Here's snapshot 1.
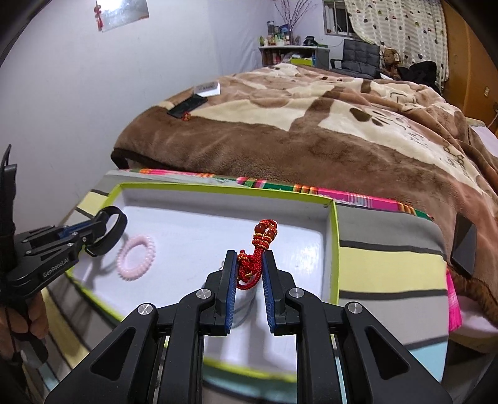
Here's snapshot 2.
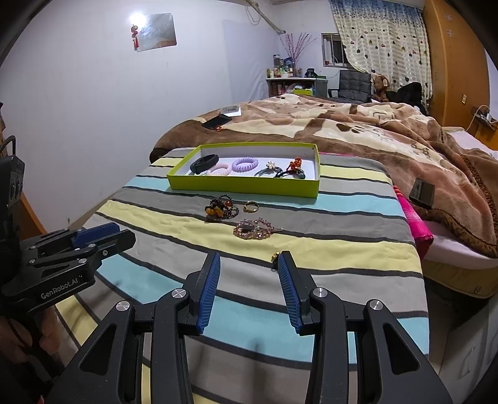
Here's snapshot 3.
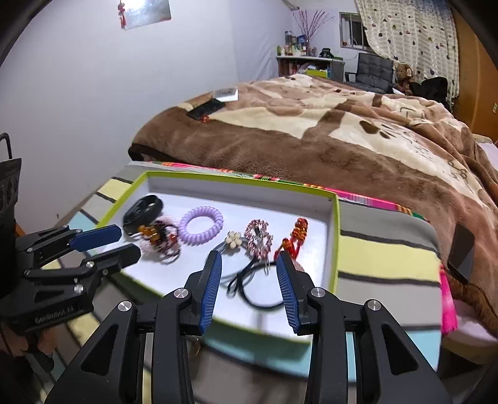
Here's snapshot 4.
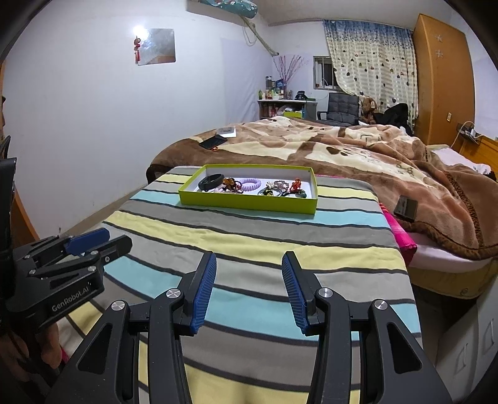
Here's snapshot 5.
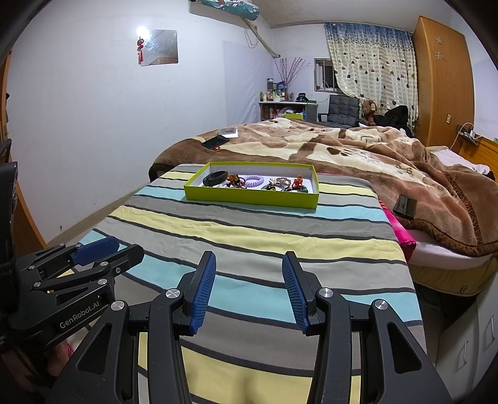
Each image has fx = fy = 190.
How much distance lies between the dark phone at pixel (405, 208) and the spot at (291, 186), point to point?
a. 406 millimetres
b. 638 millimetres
a
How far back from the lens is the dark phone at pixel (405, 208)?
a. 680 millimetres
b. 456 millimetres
b
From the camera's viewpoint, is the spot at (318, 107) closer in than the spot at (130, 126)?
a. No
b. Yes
a
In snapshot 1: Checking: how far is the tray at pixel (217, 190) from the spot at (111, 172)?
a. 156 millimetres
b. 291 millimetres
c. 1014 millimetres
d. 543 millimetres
b
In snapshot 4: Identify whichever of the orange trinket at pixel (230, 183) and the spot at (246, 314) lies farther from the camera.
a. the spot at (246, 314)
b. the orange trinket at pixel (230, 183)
b
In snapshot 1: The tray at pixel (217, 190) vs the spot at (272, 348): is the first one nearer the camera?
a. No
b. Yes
a
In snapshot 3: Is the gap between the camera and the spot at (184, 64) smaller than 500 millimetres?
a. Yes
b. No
b
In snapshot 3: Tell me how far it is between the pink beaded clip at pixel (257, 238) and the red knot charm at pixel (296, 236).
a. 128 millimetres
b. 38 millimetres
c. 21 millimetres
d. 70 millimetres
b
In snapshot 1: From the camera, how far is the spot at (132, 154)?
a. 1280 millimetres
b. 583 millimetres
b
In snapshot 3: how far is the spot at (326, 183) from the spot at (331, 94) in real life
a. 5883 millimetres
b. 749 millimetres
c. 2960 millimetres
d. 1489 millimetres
b
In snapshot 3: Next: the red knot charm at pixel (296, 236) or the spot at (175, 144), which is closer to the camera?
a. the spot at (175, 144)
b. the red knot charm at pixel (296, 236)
b
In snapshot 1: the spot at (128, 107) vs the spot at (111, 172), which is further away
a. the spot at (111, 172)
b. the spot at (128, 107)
b
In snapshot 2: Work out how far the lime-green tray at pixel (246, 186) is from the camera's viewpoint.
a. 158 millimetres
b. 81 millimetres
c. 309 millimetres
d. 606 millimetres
c
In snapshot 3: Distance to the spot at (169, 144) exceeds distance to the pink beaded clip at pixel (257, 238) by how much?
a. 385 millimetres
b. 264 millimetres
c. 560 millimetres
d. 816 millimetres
a
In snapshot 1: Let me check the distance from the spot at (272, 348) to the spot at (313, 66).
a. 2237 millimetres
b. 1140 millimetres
a
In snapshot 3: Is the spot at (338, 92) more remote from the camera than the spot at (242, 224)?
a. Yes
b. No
a
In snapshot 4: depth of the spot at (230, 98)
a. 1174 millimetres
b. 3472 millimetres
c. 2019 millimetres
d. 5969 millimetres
c
